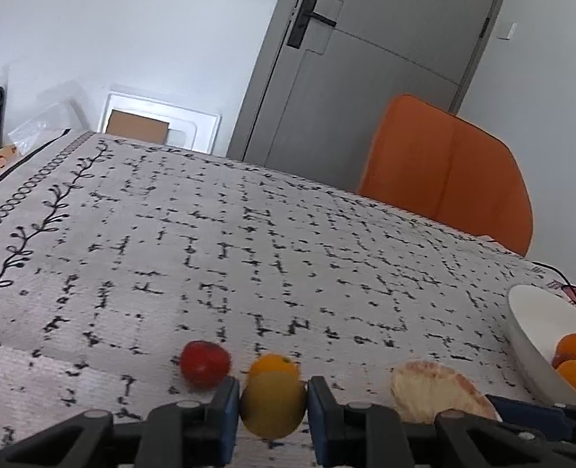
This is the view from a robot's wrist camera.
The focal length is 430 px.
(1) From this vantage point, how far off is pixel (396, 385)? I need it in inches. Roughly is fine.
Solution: 8 inches.
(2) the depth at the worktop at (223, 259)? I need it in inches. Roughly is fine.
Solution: 11 inches.
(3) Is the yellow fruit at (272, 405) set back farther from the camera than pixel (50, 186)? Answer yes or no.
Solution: No.
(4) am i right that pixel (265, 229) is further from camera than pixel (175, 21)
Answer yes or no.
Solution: No.
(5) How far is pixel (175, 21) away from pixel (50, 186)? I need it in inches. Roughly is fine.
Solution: 55 inches.
